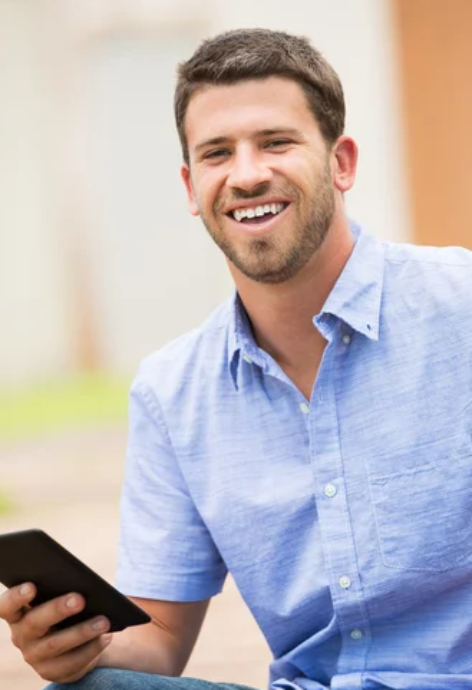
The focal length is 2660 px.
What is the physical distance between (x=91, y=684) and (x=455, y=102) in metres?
9.20

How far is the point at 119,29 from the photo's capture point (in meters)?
18.6

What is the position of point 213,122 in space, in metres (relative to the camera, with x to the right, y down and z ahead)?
(-0.04, -0.42, 5.02)

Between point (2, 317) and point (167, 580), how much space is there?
14941 mm

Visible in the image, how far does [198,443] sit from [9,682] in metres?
2.27

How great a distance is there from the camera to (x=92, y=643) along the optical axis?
15.2ft

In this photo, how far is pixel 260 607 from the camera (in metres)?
4.98

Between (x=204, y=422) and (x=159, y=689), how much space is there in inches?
24.1

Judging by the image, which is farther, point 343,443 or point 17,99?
point 17,99

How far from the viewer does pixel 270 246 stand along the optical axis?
4.84 m

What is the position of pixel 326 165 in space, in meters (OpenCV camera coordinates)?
(0.17, -0.34, 5.04)

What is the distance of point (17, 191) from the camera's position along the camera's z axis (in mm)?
19551

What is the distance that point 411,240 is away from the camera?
14.6 m

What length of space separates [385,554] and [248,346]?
0.59 metres

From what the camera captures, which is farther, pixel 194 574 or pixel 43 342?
pixel 43 342

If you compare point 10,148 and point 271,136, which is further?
point 10,148

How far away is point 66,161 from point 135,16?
4.52ft

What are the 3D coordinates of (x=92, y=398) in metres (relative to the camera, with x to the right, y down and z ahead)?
(-1.03, 0.38, 19.07)

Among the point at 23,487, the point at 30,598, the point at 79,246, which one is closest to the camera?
the point at 30,598

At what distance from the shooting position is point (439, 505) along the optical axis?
4589 mm

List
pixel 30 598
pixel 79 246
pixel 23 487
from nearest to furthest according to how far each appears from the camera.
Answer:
pixel 30 598 < pixel 23 487 < pixel 79 246

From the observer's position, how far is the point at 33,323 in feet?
64.7

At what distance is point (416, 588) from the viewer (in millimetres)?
4615
